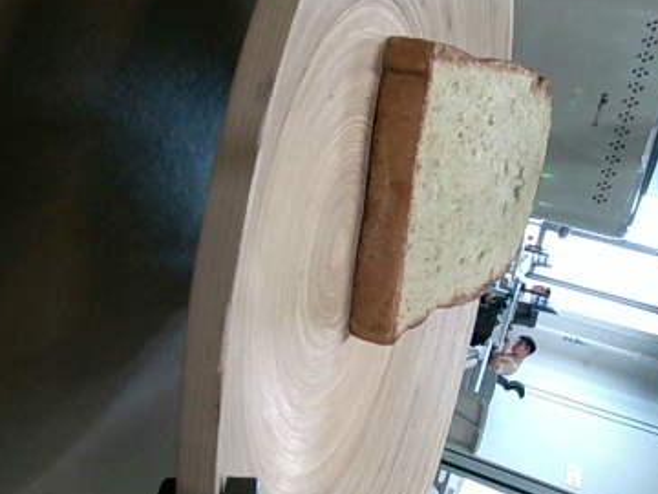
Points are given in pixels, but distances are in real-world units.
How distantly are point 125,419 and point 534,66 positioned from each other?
1.868 feet

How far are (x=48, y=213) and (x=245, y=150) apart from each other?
55 mm

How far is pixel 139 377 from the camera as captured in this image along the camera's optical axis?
0.21m

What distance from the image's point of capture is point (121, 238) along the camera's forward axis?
18.2cm

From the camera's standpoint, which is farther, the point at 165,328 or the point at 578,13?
the point at 578,13

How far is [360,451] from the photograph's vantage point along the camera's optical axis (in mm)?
286

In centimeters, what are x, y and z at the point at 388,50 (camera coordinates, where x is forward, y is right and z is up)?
(23.9, 1.9, 6.5)

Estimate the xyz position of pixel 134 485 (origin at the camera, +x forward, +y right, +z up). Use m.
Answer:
(0.228, -0.065, -0.079)

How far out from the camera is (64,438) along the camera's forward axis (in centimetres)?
17.9

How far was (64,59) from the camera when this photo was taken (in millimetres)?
143

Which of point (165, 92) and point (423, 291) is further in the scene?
point (423, 291)

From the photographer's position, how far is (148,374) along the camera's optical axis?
0.22 meters

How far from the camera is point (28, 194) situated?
0.468 feet

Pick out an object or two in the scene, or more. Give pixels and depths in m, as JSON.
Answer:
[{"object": "slice", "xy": [448, 187], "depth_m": 0.276}]

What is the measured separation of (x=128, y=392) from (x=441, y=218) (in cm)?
13.6

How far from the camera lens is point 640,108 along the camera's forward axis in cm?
66.8

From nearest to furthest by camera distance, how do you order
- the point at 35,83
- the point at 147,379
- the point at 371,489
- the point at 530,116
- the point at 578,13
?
the point at 35,83 → the point at 147,379 → the point at 371,489 → the point at 530,116 → the point at 578,13

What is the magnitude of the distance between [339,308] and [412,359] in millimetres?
81
